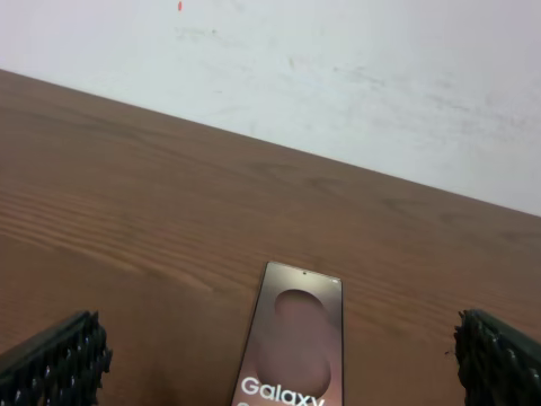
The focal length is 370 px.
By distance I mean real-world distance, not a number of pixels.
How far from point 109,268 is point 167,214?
0.309ft

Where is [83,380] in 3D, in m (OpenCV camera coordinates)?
(-0.042, 0.040, 0.083)

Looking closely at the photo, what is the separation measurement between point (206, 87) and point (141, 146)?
0.501ft

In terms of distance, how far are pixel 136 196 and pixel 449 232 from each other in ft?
1.358

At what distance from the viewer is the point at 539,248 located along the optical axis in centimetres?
53.8

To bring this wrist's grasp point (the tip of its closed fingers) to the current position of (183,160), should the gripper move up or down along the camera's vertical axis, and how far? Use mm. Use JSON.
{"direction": "up", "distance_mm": 91}

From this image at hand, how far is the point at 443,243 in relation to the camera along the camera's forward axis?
0.480 meters

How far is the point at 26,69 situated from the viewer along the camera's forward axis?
596mm

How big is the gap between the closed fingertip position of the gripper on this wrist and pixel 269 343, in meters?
0.198

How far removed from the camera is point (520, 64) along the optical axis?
524mm

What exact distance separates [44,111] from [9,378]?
553 millimetres

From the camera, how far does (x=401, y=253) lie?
1.438 feet

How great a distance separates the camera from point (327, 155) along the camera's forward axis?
2.039 feet

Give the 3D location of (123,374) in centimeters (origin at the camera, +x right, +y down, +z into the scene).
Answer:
(-9.7, 11.3, 24.1)

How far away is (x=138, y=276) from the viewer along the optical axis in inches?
12.28

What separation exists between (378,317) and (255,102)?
1.269 ft

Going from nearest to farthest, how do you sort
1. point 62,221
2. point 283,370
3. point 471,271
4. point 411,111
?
point 283,370 < point 62,221 < point 471,271 < point 411,111

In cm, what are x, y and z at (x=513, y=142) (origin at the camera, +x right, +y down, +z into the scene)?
(39.5, -9.8, 58.2)

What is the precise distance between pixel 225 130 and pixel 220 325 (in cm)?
39.3

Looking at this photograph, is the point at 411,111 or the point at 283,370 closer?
the point at 283,370

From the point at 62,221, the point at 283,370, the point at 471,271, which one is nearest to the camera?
the point at 283,370

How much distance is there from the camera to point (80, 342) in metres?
0.081

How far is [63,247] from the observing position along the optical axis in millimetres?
320

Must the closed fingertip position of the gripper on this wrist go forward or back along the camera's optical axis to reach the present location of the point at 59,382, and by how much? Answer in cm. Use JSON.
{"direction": "back", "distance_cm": 2.3}

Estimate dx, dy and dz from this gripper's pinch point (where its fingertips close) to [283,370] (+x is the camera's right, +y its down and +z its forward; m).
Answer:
(0.008, 0.087, 0.167)

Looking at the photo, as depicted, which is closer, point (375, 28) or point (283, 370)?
point (283, 370)
